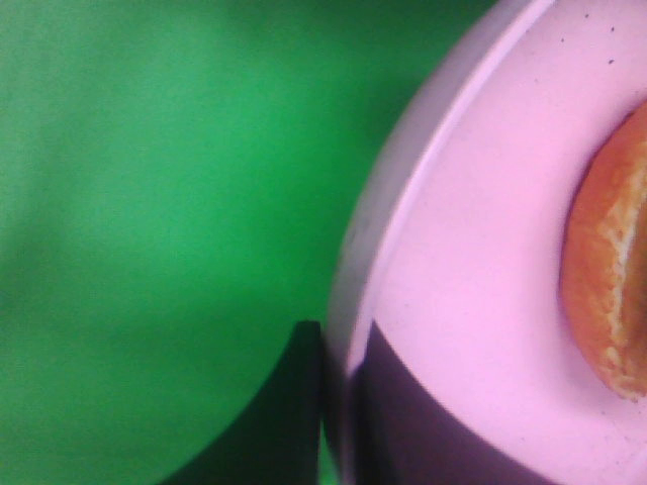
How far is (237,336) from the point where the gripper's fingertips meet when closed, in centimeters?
11.6

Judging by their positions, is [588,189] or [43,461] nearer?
[588,189]

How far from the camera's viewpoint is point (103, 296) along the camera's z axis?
198 millimetres

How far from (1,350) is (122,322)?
0.136 ft

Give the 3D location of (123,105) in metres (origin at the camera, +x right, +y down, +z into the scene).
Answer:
(-0.074, -0.044, 0.189)

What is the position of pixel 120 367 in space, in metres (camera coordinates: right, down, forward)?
(-0.082, 0.058, 0.206)

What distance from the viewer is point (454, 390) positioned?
13.0 cm

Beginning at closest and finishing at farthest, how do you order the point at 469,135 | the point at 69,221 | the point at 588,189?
the point at 469,135
the point at 588,189
the point at 69,221

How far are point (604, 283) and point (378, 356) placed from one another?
0.07m

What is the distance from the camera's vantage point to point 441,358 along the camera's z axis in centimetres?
12.6

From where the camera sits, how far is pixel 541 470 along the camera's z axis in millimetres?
147

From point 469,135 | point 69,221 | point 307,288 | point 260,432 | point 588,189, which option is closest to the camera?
point 260,432

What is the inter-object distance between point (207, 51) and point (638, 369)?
0.593ft

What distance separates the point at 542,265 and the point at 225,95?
13.5cm

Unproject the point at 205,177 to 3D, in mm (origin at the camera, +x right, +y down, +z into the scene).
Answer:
(-48, -19, 208)

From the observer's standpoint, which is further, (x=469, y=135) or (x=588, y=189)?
(x=588, y=189)

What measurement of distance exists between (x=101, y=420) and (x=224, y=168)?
11.4 cm

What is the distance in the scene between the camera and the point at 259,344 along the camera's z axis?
233 mm

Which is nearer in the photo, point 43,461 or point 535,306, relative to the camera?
point 535,306

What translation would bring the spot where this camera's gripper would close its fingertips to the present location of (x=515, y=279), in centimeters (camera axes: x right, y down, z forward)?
(5.1, -1.7, 1.5)

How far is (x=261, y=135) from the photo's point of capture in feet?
0.71

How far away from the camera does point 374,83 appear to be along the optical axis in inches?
9.27

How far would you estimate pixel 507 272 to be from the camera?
0.13m

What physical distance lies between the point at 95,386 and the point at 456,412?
0.14 metres

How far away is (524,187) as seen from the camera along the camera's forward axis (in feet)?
0.42

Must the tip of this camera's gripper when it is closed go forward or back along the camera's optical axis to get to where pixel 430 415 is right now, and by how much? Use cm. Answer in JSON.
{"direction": "back", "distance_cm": 4.3}

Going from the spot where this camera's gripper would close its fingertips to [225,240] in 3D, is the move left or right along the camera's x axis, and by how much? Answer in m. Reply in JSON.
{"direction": "left", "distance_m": 0.042}
